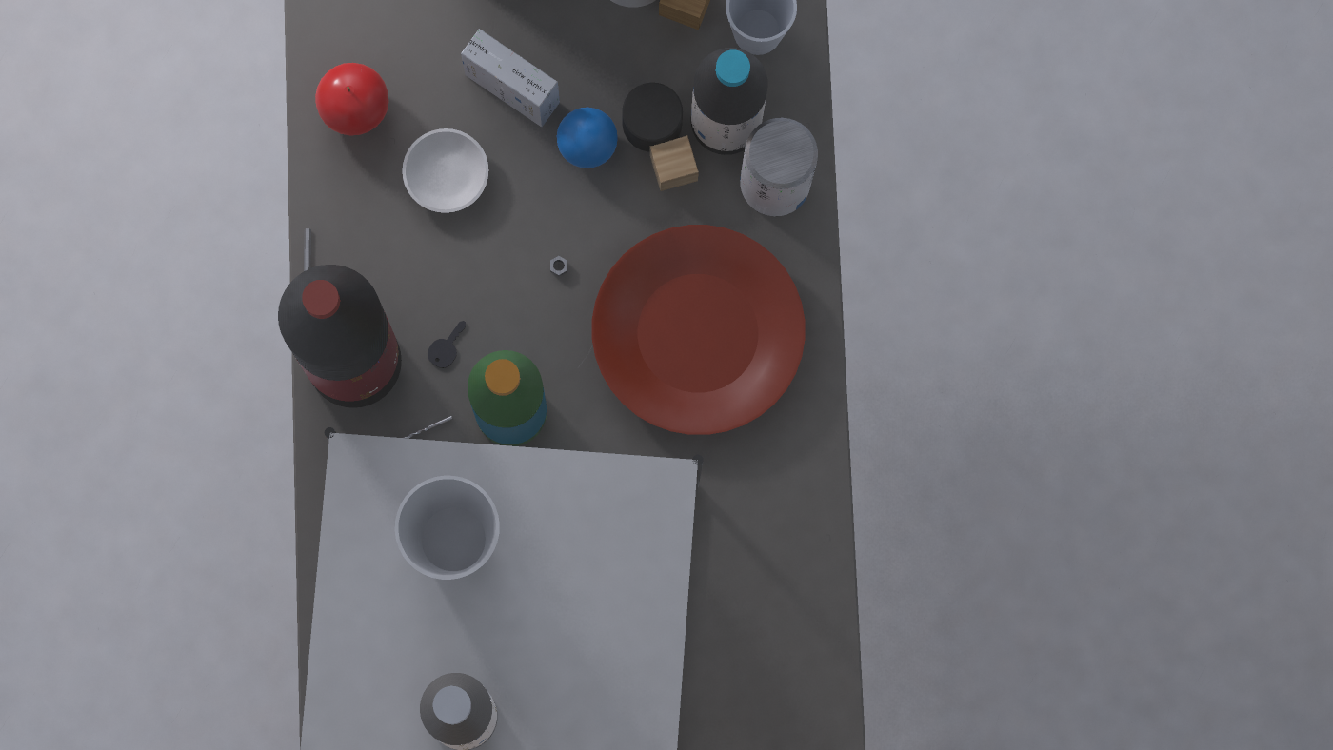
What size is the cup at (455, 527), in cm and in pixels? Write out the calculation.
Physical span ≈ 8.8 cm
Edges: (395, 527), (499, 527)
Span in pixels = 499 - 395 = 104 px
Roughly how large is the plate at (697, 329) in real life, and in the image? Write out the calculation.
Physical span ≈ 19.7 cm
Edges: (591, 329), (805, 329)
Span in pixels = 805 - 591 = 214 px
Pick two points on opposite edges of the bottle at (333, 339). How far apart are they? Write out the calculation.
Physical span ≈ 8.4 cm
Edges: (296, 358), (385, 314)
Span in pixels = √((385 - 296)² + (358 - 314)²) = 99 px
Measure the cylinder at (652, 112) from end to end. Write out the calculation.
Physical span ≈ 5.8 cm
Edges: (652, 83), (652, 145)
Span in pixels = 145 - 83 = 62 px
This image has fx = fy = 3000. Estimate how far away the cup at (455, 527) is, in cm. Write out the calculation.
Distance from the camera = focal length · physical span / span in pixels = 3000 · 8.8 / 104 = 253.8 cm
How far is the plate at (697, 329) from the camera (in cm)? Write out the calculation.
Distance from the camera = focal length · physical span / span in pixels = 3000 · 19.7 / 214 = 276.2 cm
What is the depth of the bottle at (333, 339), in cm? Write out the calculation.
Distance from the camera = focal length · physical span / span in pixels = 3000 · 8.4 / 99 = 254.5 cm
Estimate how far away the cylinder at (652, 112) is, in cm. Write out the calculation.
Distance from the camera = focal length · physical span / span in pixels = 3000 · 5.8 / 62 = 280.6 cm
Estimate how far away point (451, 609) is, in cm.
257.2
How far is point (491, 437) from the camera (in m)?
2.746
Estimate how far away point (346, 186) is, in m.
2.815
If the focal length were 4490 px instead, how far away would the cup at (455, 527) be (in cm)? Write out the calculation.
Distance from the camera = focal length · physical span / span in pixels = 4490 · 8.8 / 104 = 379.9 cm
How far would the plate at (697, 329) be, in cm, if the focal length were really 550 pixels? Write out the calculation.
Distance from the camera = focal length · physical span / span in pixels = 550 · 19.7 / 214 = 50.6 cm
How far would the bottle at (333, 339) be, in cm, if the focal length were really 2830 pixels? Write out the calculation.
Distance from the camera = focal length · physical span / span in pixels = 2830 · 8.4 / 99 = 240.1 cm
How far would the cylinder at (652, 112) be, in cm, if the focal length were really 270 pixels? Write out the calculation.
Distance from the camera = focal length · physical span / span in pixels = 270 · 5.8 / 62 = 25.3 cm
